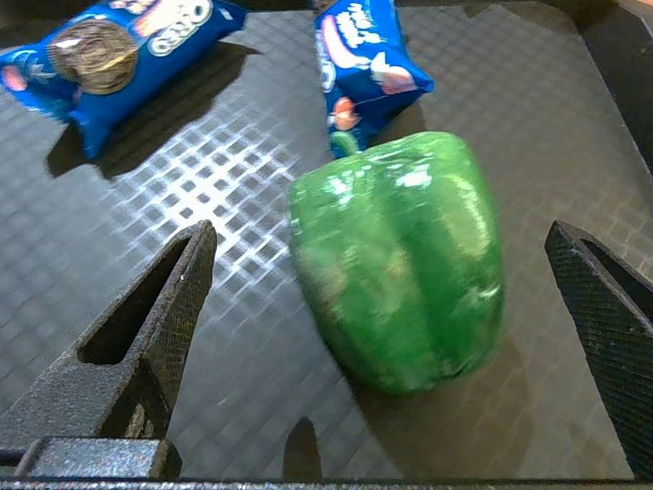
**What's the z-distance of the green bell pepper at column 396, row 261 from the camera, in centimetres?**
I'd estimate 13 centimetres.

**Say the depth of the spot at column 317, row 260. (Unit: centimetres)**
Roughly 13 centimetres.

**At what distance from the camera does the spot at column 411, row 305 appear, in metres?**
0.13 metres from the camera.

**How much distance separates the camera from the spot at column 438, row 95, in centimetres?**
Close to 24 centimetres.

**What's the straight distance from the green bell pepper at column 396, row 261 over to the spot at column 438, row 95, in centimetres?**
About 15 centimetres apart.

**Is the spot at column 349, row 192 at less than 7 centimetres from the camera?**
No

